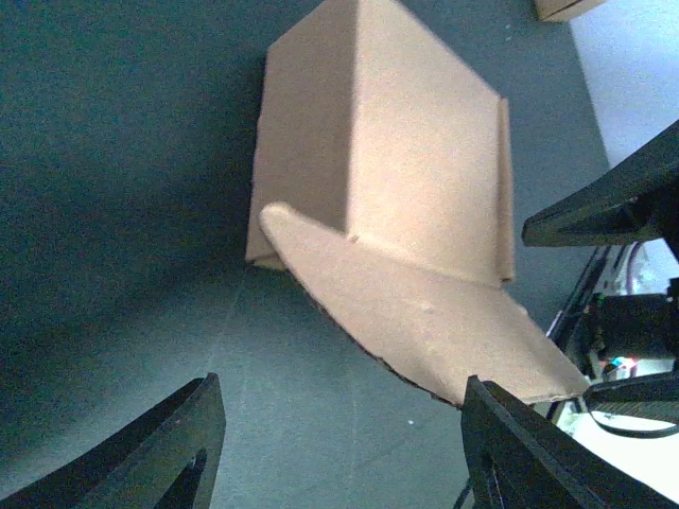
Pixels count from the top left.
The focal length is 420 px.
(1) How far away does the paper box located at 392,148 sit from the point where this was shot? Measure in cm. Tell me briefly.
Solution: The paper box located at 392,148 sits 14 cm from the camera.
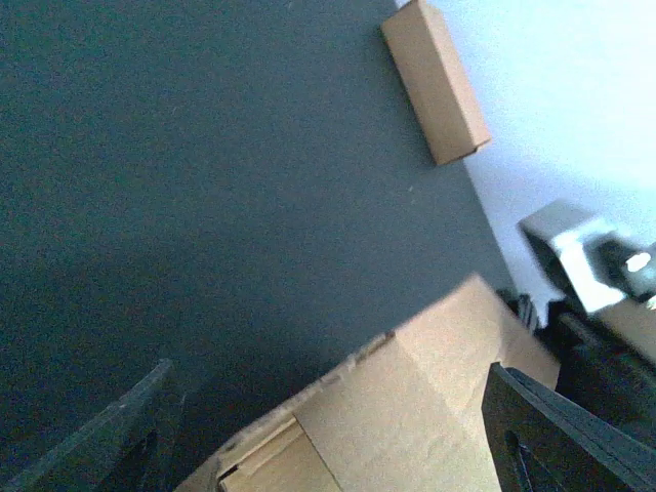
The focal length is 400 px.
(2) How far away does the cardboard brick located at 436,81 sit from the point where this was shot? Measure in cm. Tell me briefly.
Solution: The cardboard brick located at 436,81 sits 46 cm from the camera.
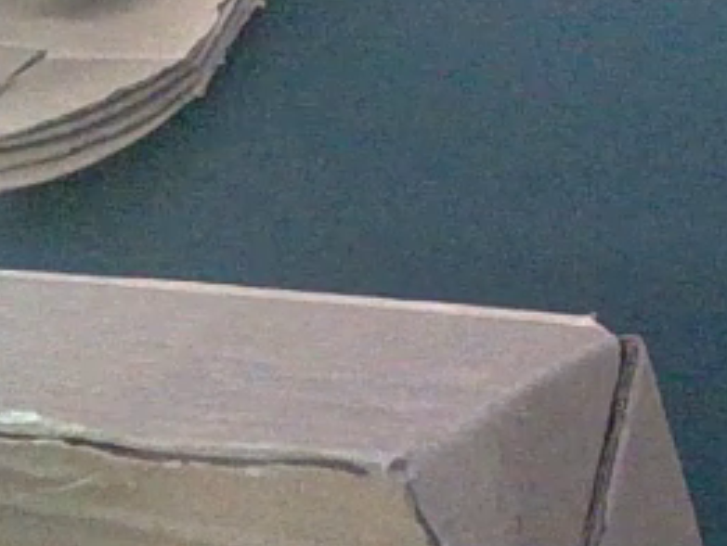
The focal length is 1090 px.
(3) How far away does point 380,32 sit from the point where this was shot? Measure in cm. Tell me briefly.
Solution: Point 380,32 sits 31 cm from the camera.
